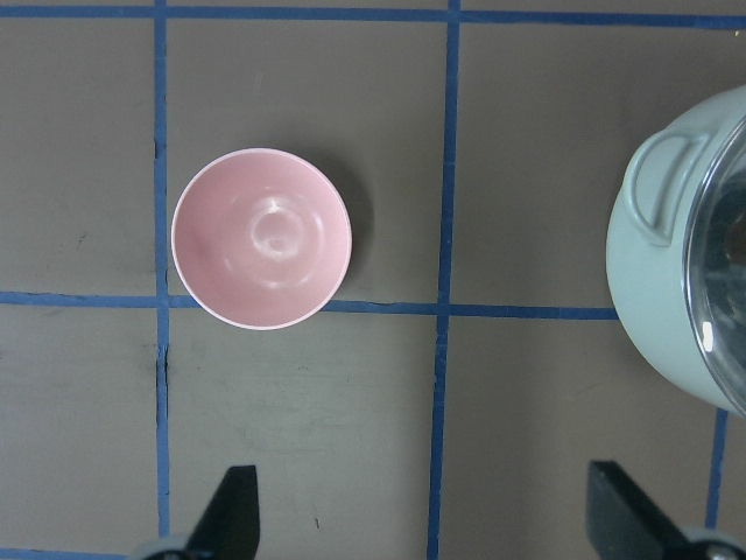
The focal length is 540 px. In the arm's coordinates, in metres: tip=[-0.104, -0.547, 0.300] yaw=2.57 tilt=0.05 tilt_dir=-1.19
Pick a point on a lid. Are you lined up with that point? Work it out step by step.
Lid: pixel (716, 253)
Where the gripper would land: (404, 322)
Offset right in the image ~ 0.234 m
Offset up in the image ~ 0.056 m
Image right, in the arm's axes = (cos(yaw), sin(yaw)) = (cos(2.57), sin(2.57)) = (-0.841, 0.541)
Image up, in the arm's axes = (-sin(yaw), cos(yaw)) = (-0.541, -0.841)
Move = offset right * image right + offset up * image up = 0.234 * (-0.841, 0.541) + 0.056 * (-0.541, -0.841) = (-0.227, 0.079) m
Target = tip + move = (-0.104, -0.547) + (-0.227, 0.079) = (-0.331, -0.468) m
Length of the move = sqrt((-0.227)**2 + 0.079**2) = 0.240 m
Lined up (within 0.02 m)? 0.240 >= 0.02, so no
